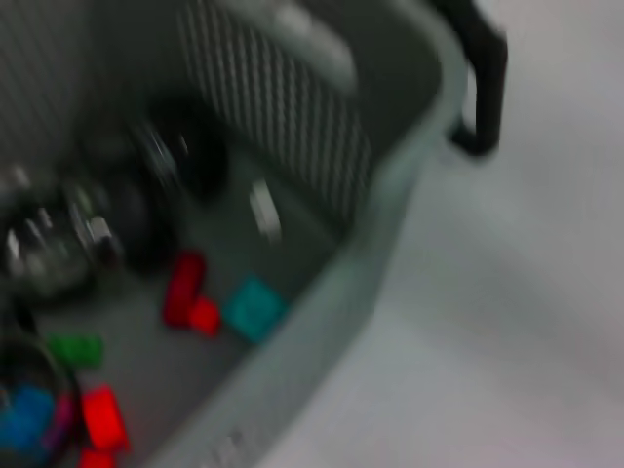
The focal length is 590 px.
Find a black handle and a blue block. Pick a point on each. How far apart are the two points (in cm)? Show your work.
Black handle: pixel (484, 46), depth ≈ 35.2 cm
Blue block: pixel (256, 309), depth ≈ 37.6 cm
Gap across the image ≈ 20.9 cm
Depth gap = 37.6 - 35.2 = 2.4 cm
Total distance = sqrt(gap across the image^2 + depth gap^2) = sqrt(20.9^2 + 2.4^2) = 21.0 cm
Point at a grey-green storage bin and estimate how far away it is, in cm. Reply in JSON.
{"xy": [334, 95], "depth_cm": 31.9}
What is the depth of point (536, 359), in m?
0.374
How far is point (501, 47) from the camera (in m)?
0.359
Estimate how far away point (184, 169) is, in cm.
37.5
